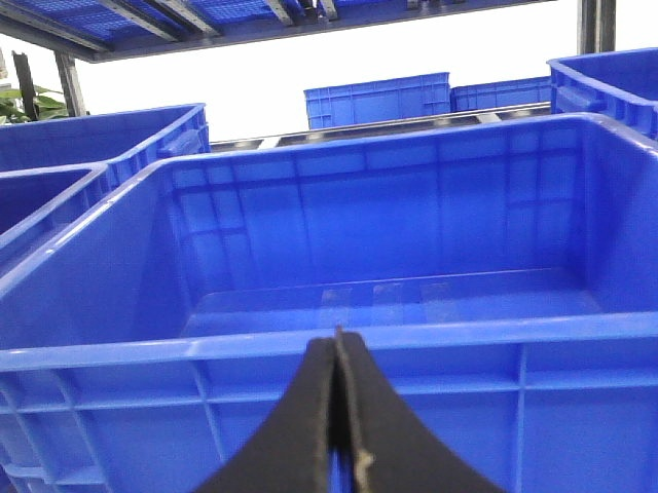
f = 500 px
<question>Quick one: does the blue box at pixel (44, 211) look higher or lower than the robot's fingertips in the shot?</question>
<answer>higher</answer>
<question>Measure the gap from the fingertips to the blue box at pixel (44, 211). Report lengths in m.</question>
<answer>0.38 meters</answer>
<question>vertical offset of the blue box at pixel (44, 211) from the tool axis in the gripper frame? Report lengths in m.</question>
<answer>down by 0.06 meters</answer>
